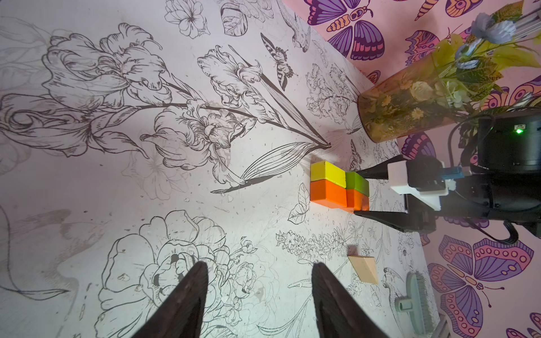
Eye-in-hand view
Is the yellow block at (324, 170) on the gripper's right or left side?
A: left B: right
=> B: right
lateral delta fingertips to the orange brick at (327, 194)
A: right by 10 cm B: left by 10 cm
=> A: right by 10 cm
Is the tan triangle at (363, 263) less than 10 cm from the gripper's fingertips?
A: Yes B: No
=> B: No
From the wrist camera view, how far is the green brick at (357, 183) from the fingertips?
A: 53 cm B: 29 cm C: 16 cm
=> B: 29 cm
